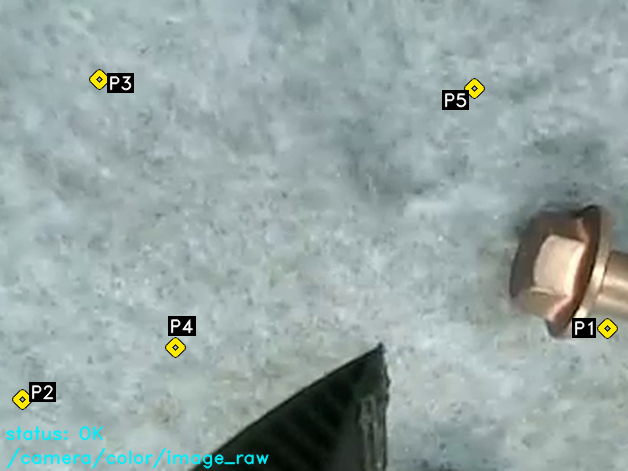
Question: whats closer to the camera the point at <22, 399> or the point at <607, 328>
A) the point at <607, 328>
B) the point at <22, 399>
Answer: A)

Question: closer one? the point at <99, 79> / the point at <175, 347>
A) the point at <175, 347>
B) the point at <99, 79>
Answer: B)

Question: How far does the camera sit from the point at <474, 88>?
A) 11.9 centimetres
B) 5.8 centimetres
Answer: A)

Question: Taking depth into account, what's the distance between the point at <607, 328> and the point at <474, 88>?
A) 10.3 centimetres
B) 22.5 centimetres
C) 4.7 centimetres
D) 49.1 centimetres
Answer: C)

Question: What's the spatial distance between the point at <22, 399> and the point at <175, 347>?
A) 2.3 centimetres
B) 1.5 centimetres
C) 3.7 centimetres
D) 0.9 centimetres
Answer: C)

